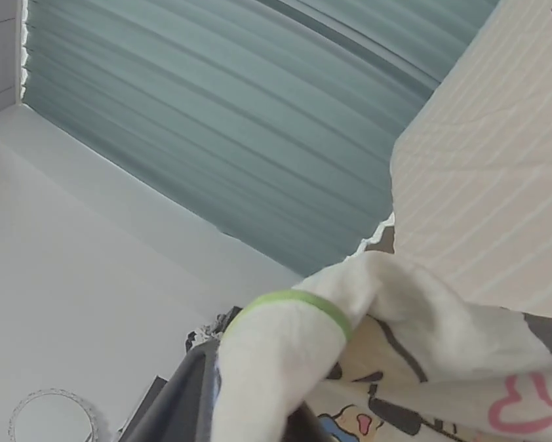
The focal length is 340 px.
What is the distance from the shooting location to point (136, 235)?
2126 mm

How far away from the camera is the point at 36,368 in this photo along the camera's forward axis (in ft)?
5.451

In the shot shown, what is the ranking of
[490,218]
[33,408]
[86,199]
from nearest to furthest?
1. [490,218]
2. [33,408]
3. [86,199]

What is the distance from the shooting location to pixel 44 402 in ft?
5.141

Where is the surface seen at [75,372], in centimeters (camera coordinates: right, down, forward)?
(-116.7, 96.4, 177.4)

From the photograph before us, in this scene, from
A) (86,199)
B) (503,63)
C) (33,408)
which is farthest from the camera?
(86,199)

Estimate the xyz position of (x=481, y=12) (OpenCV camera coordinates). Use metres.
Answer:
(0.947, -0.865, 1.229)

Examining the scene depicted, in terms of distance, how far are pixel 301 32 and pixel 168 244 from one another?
1540 mm

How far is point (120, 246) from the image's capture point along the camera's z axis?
2.188 m

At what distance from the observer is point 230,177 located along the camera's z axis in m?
2.176

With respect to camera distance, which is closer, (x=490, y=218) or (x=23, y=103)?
(x=490, y=218)

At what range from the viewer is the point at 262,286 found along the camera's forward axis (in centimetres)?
234.3

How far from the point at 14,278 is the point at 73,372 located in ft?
2.484

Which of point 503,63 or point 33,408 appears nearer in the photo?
point 503,63

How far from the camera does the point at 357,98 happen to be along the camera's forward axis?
5.424ft

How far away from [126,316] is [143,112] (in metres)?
1.376

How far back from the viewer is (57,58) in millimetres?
1897

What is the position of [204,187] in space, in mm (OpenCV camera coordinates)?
(-484, -222, 2282)

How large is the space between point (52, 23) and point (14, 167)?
1.123 metres

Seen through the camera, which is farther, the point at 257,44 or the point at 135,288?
the point at 135,288

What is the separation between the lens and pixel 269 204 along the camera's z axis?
2.236 m

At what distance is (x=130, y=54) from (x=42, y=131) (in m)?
1.092

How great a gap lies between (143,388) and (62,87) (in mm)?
2166
